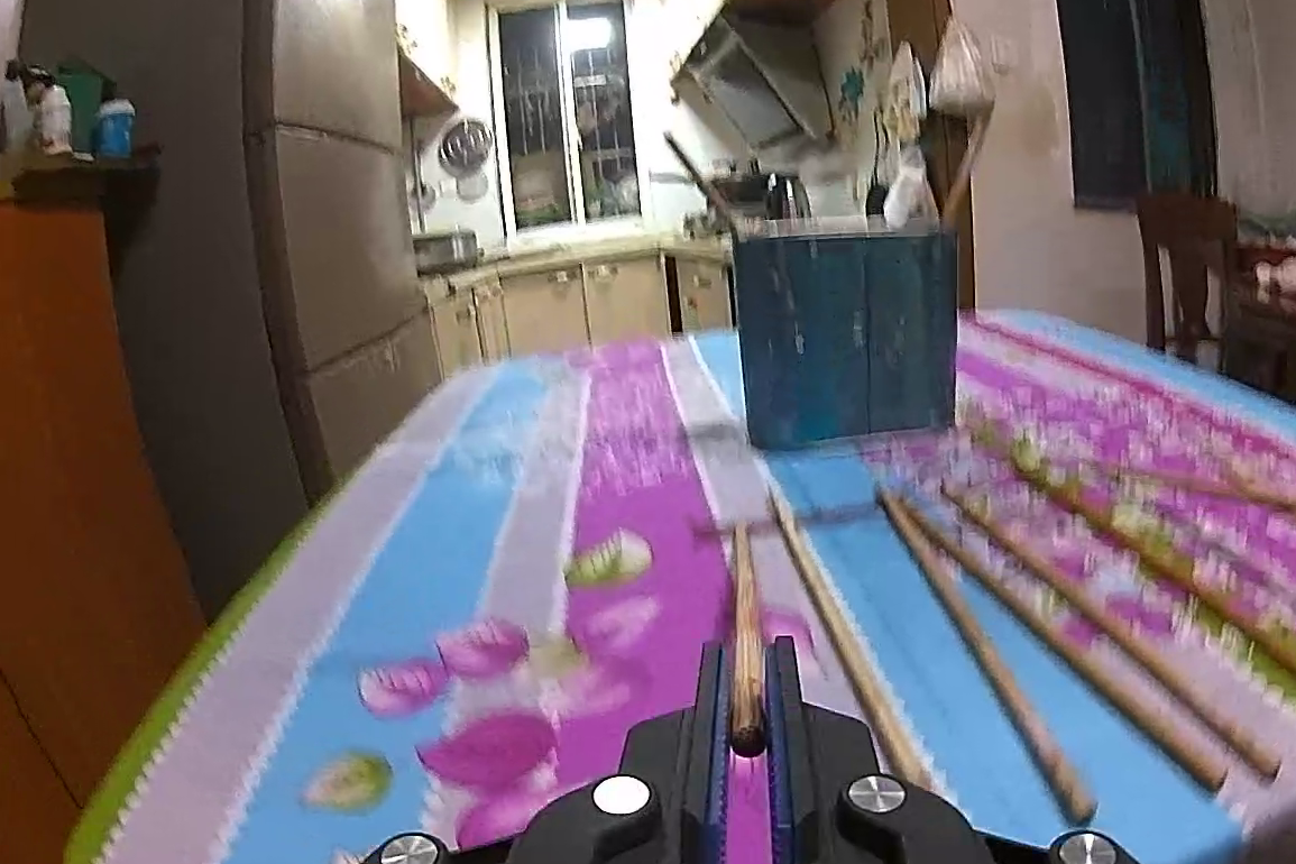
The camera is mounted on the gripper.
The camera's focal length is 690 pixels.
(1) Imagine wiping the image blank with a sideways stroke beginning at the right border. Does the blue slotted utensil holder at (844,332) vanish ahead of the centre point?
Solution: yes
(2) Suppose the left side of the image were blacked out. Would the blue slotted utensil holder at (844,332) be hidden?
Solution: no
